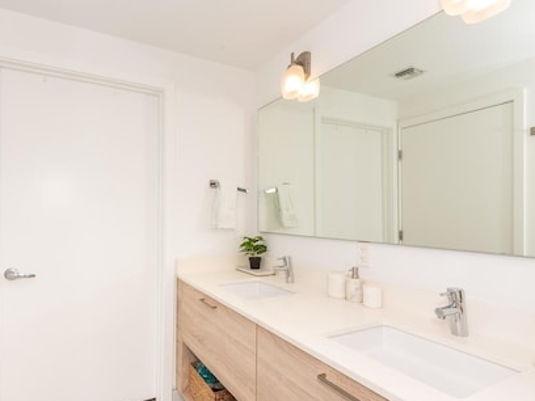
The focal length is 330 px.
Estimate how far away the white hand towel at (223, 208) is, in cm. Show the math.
Opposite edges: (218, 181), (218, 229)
True size ≈ 32.4 cm
Size in the image = 229 − 181 = 48 px
Depth = focal length × true size / size in the image = 330 × 32.4 / 48 = 222.8 cm
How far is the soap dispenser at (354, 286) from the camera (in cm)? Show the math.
Opposite edges: (356, 266), (353, 302)
True size ≈ 16.5 cm
Size in the image = √((356 − 353)² + (302 − 266)²) = 36 px
Depth = focal length × true size / size in the image = 330 × 16.5 / 36 = 151.2 cm
